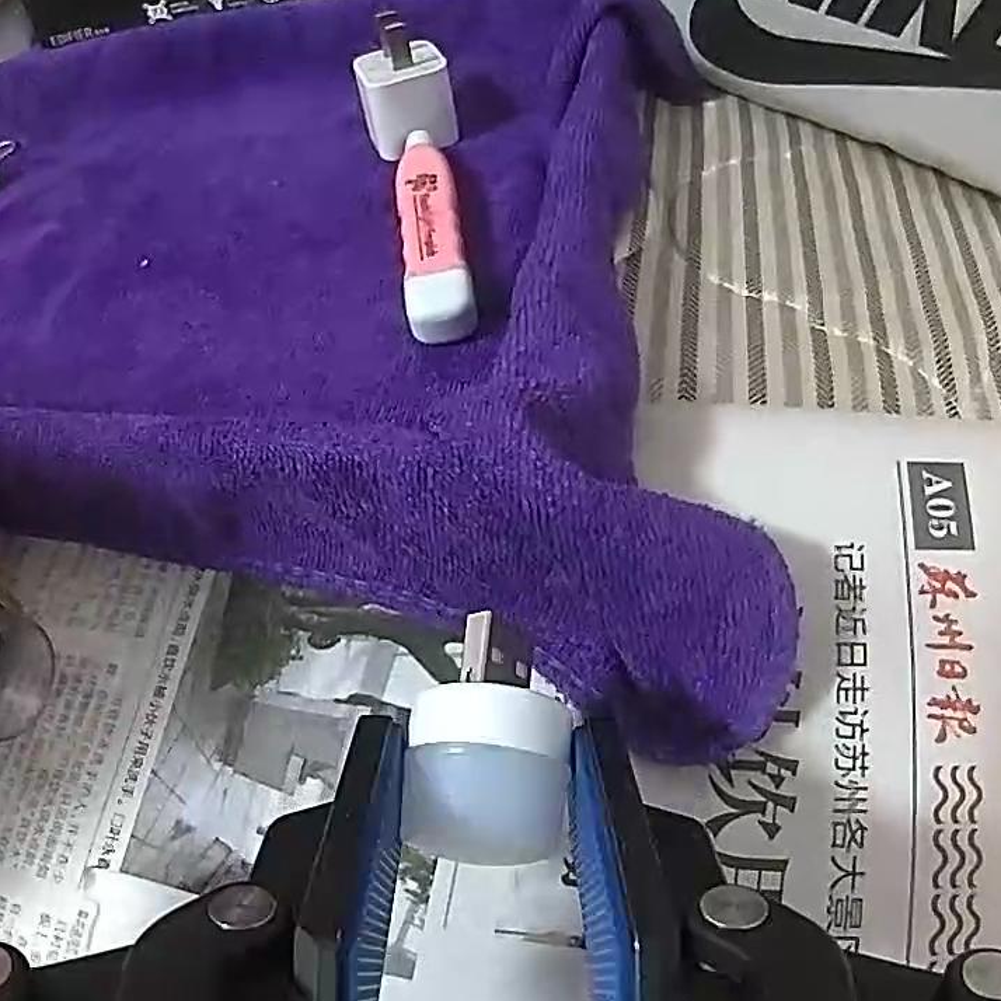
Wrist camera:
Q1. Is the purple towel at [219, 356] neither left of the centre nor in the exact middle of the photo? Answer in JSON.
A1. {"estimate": "no"}

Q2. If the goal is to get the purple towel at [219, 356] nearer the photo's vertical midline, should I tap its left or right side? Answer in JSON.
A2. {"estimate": "left"}

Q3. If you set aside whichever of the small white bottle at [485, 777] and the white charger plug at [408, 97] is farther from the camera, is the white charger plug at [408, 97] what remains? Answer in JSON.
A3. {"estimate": "no"}

